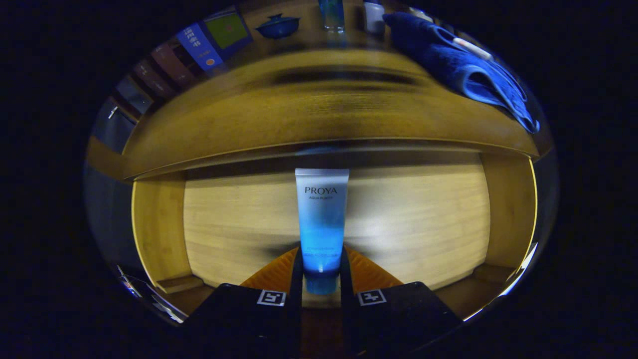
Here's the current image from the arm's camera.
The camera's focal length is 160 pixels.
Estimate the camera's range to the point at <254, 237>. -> 16.5 cm
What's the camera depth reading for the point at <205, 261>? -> 16.0 cm
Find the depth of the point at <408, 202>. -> 15.5 cm
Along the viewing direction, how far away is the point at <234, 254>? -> 16.1 cm
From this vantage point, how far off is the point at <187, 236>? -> 17.1 cm
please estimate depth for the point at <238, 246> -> 16.3 cm
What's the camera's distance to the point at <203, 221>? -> 17.4 cm
